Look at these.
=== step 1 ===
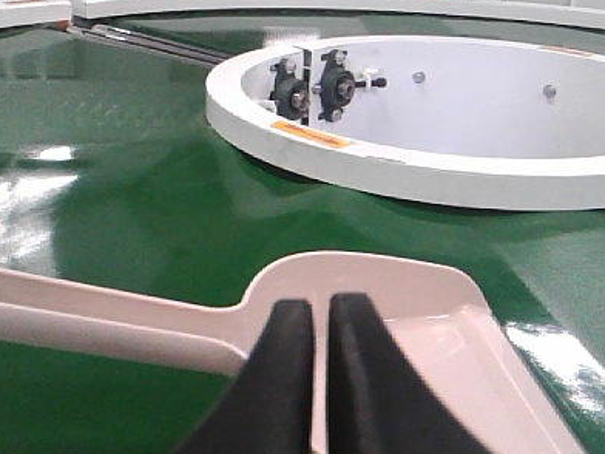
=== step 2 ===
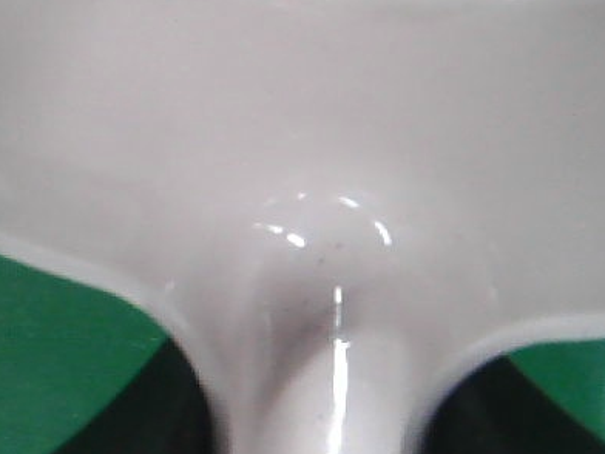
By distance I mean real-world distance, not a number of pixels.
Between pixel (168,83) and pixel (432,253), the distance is 0.050 m.
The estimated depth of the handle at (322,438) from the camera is 0.092 m.
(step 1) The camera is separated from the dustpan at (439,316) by 0.465 m.
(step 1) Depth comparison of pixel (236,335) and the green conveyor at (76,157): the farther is the green conveyor at (76,157).
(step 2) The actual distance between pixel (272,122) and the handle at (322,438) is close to 0.049 m.
